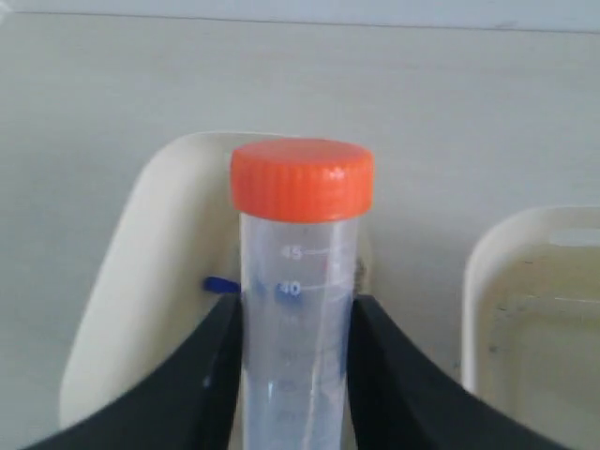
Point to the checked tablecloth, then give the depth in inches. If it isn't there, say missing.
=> missing
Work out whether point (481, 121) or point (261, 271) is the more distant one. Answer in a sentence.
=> That's point (481, 121).
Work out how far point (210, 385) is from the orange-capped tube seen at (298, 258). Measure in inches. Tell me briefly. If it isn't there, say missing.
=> approx 1.3 inches
